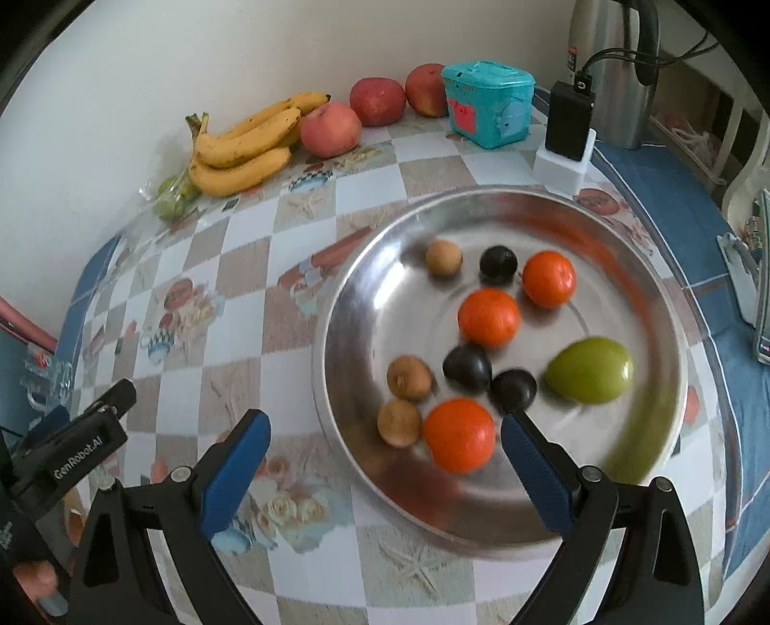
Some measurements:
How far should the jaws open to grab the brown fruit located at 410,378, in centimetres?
2.6 centimetres.

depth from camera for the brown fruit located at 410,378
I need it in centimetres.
15.8 centimetres.

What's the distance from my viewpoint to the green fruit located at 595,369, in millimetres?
125 millimetres.

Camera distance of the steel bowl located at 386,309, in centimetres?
19.8 centimetres.

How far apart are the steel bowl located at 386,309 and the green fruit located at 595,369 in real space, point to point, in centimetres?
13.6 centimetres.

